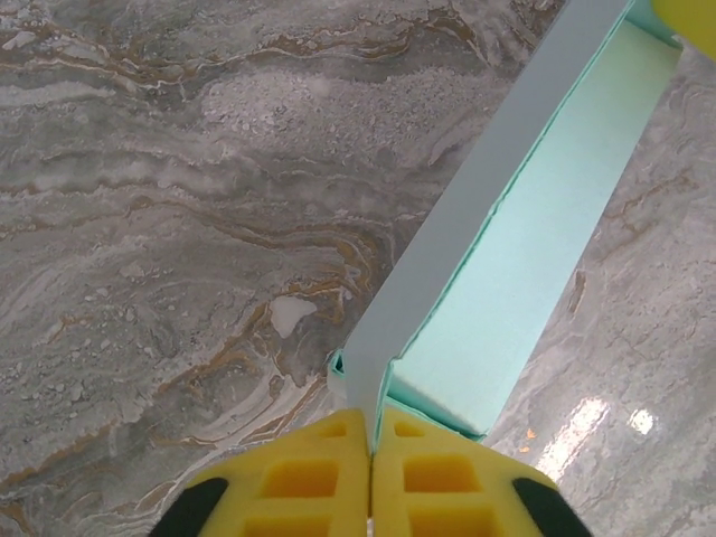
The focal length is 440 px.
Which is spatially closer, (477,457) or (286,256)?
(477,457)

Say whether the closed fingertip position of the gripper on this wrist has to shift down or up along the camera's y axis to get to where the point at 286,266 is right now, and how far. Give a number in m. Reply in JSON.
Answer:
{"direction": "up", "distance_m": 0.036}

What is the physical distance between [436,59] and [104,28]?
186 millimetres

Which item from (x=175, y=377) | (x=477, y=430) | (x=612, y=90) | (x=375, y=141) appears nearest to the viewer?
(x=477, y=430)

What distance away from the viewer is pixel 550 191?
12.1 cm

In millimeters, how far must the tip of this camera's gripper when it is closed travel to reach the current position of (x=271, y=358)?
118

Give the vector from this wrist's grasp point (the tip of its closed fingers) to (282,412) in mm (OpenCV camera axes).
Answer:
(-38, 29, 103)

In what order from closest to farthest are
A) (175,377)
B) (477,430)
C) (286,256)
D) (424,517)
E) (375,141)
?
(424,517) → (477,430) → (175,377) → (286,256) → (375,141)

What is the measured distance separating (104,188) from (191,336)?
0.284 ft

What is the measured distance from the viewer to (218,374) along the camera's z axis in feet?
0.647

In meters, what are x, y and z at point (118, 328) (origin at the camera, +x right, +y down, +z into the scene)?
(-0.111, 0.027, 0.197)

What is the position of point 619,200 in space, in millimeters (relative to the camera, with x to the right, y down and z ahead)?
(145, -39, 247)

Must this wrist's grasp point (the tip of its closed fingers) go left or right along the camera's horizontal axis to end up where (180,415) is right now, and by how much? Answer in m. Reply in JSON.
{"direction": "left", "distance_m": 0.081}

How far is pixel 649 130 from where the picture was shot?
264 millimetres

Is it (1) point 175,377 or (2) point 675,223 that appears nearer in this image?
(1) point 175,377

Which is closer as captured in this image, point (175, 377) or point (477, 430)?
point (477, 430)

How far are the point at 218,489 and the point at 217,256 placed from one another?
163 mm

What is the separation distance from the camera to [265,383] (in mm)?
199

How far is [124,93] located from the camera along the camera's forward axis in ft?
0.749

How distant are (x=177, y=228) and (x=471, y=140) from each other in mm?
164

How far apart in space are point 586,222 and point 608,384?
0.434 ft

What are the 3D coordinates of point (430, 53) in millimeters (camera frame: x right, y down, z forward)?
(40, -128, 259)

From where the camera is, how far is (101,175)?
21.5 cm

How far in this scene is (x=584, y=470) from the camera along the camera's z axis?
205 mm

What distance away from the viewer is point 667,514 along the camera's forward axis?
0.670 feet

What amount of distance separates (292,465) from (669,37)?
174 millimetres

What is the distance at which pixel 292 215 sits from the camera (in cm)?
22.2
